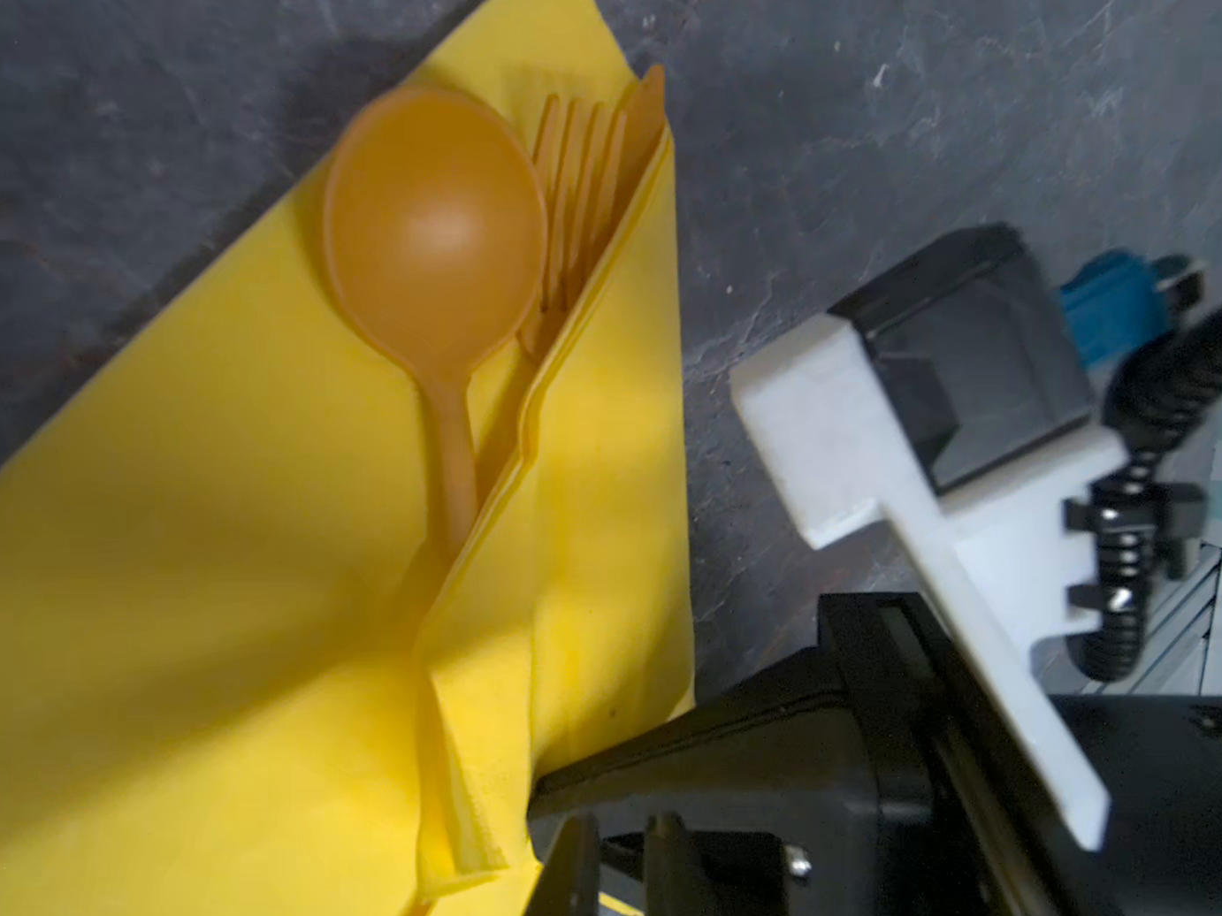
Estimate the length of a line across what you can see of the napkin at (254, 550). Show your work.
True size ≈ 12.2 cm
Opposite edges: (90, 382), (528, 832)
Apparent size = √((528 − 90)² + (832 − 382)²) = 628 px
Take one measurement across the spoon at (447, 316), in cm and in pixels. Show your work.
True size ≈ 3.3 cm
Opposite edges: (339, 311), (524, 321)
Apparent size = √((524 − 339)² + (321 − 311)²) = 185 px
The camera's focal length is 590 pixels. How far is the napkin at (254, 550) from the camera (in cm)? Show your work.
Depth = focal length × true size ÷ apparent size = 590 × 12.2 ÷ 628 = 11.5 cm
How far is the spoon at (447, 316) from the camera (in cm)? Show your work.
Depth = focal length × true size ÷ apparent size = 590 × 3.3 ÷ 185 = 10.5 cm
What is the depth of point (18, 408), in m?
0.090
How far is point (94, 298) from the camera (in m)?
0.092
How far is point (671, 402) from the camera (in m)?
0.143
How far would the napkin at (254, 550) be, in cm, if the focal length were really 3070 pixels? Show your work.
Depth = focal length × true size ÷ apparent size = 3070 × 12.2 ÷ 628 = 59.6 cm
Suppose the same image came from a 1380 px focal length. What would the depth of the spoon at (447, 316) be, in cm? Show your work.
Depth = focal length × true size ÷ apparent size = 1380 × 3.3 ÷ 185 = 24.6 cm
